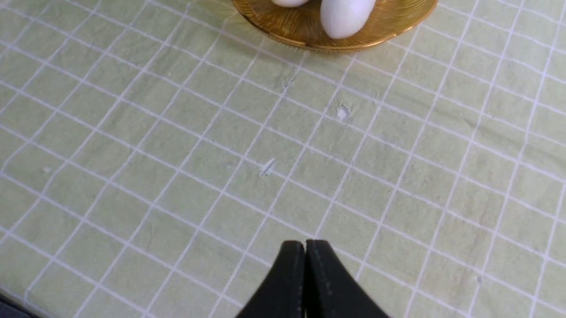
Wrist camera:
distance from camera to pixel (10, 134) (cm) = 39.4
distance from camera to pixel (544, 23) (cm) = 46.9
distance from camera to pixel (150, 71) (cm) = 42.8
